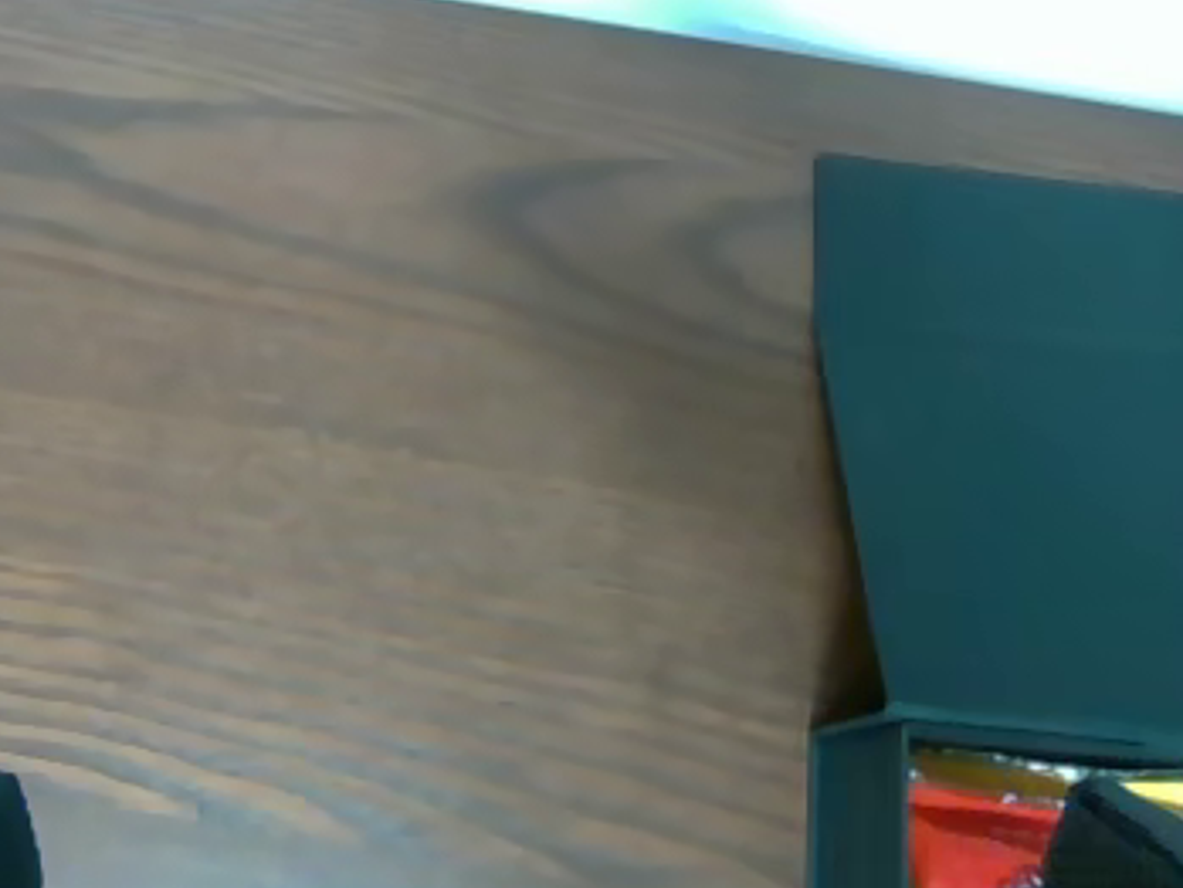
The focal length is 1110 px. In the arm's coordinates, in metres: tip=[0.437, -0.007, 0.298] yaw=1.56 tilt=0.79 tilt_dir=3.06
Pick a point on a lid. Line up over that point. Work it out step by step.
Lid: pixel (1144, 581)
Spot straight below the gripper: (467, 827)
Error right in the picture: about 0.224 m
Error up in the picture: about 0.078 m
Picture right, in the arm's axes = (cos(yaw), sin(yaw)) = (cos(1.56), sin(1.56)) = (0.011, 1.000)
Picture up, in the arm's axes = (-sin(yaw), cos(yaw)) = (-1.000, 0.011)
Move = error right * picture right + error up * picture up = 0.224 * (0.011, 1.000) + 0.078 * (-1.000, 0.011) = (-0.076, 0.225) m
Goal = tip + move = (0.437, -0.007) + (-0.076, 0.225) = (0.361, 0.218) m
Length of the move = sqrt((-0.076)^2 + 0.225^2) = 0.237 m
Lined up to begin with (within 0.02 m)? 0.237 >= 0.02, so no
